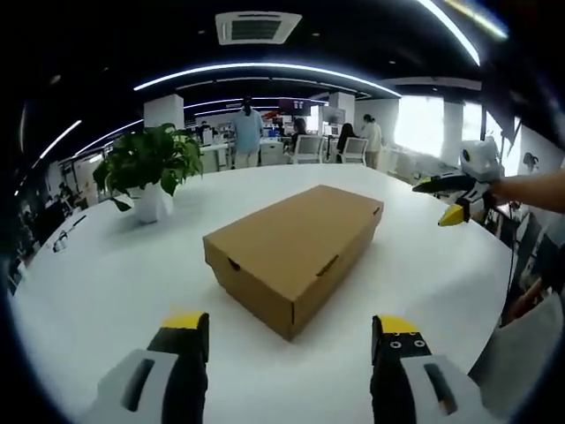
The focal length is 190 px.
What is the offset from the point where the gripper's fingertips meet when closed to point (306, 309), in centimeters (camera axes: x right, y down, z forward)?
(2.0, 3.5, 6.4)

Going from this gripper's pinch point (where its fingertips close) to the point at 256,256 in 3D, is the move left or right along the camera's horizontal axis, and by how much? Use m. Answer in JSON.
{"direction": "left", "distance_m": 0.035}

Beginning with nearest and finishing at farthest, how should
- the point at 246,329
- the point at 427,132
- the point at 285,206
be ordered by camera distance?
the point at 246,329
the point at 285,206
the point at 427,132

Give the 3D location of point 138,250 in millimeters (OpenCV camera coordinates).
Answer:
(-377, 50, 342)

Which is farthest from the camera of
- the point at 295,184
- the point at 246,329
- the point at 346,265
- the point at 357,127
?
the point at 357,127

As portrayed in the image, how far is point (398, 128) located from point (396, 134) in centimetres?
19.2

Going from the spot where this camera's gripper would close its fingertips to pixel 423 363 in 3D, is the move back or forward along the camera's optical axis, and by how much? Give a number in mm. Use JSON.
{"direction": "back", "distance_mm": 76}

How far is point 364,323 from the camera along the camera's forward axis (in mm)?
217

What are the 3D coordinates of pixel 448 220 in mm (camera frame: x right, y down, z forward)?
(232, -14, 200)

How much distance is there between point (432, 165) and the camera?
310.1cm

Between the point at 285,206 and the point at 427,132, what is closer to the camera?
the point at 285,206

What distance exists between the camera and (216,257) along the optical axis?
22.0 centimetres

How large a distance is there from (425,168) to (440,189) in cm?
429.3

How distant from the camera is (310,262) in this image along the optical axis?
192 millimetres

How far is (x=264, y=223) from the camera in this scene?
0.265 meters

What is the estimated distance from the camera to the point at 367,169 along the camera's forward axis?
1095 millimetres

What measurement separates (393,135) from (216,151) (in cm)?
436.8

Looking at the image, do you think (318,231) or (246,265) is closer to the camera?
(246,265)

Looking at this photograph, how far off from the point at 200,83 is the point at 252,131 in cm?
324.5

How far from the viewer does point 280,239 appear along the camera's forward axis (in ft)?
0.747

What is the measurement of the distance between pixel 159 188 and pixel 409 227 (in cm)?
71.9

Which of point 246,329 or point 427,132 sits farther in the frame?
point 427,132

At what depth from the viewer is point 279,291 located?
158mm

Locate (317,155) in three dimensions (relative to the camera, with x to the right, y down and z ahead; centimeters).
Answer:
(39.9, -112.6, 264.8)

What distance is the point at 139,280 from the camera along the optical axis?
0.263 m

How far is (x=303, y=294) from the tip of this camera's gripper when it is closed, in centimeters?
3.9

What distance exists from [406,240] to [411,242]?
0.015 m
